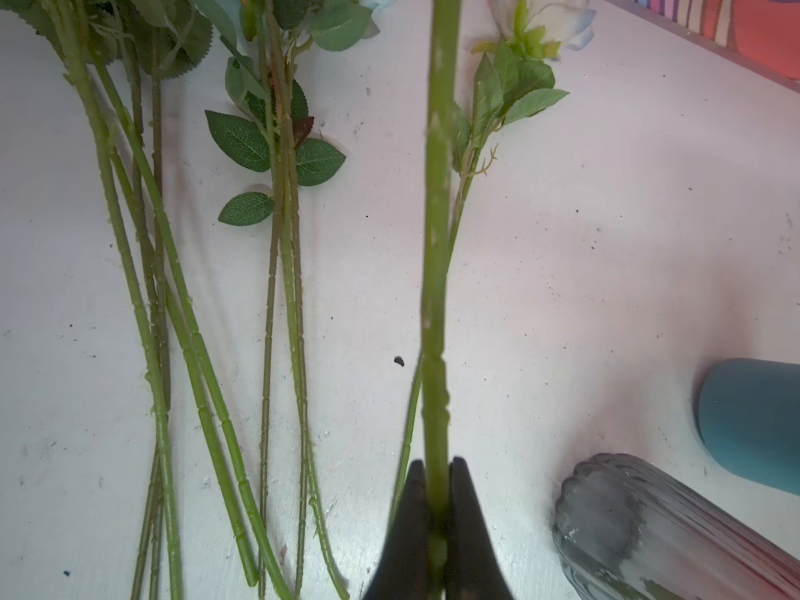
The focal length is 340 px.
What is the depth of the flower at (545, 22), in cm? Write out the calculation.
Physical size ≈ 7.2 cm
Opposite edges: (497, 22), (591, 22)
Apparent size = 591 - 497 = 94 px
Depth = focal length × physical size / apparent size = 340 × 7.2 / 94 = 26.0 cm
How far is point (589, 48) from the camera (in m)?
0.328
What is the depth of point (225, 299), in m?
0.219
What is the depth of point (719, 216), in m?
0.354
